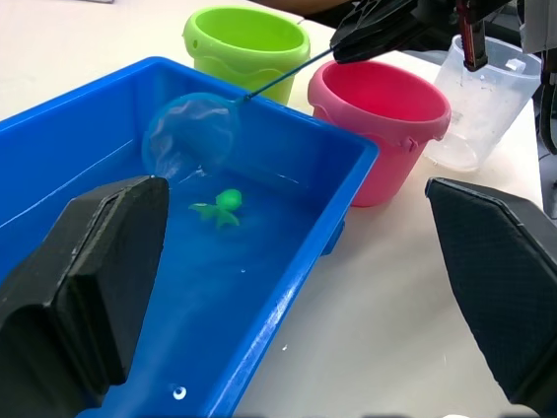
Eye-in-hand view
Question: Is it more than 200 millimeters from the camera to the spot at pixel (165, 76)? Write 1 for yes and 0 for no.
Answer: 1

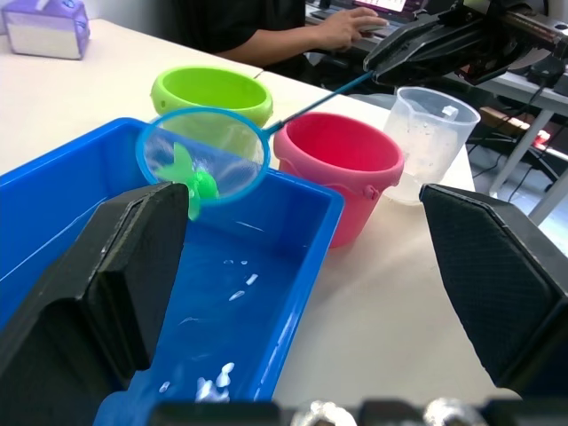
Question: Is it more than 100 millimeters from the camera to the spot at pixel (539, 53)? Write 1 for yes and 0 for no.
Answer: 1

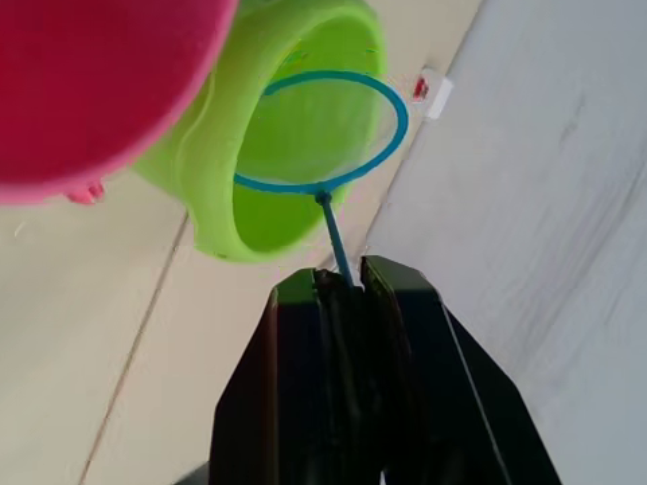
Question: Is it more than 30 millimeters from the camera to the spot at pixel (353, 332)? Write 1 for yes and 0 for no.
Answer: 1

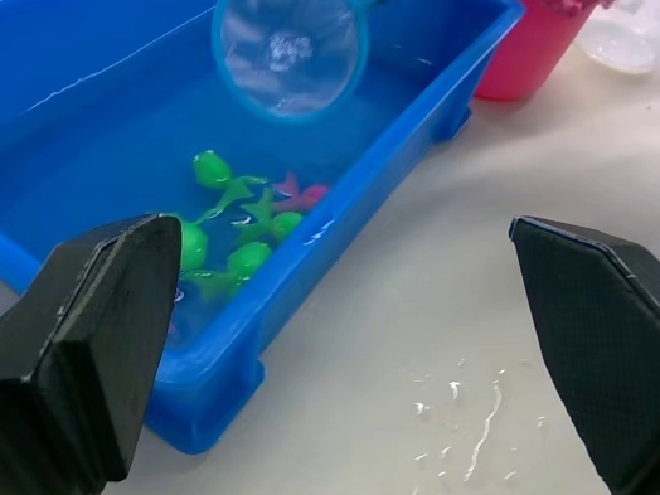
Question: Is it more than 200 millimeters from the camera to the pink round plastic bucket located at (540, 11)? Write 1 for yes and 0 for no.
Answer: 1

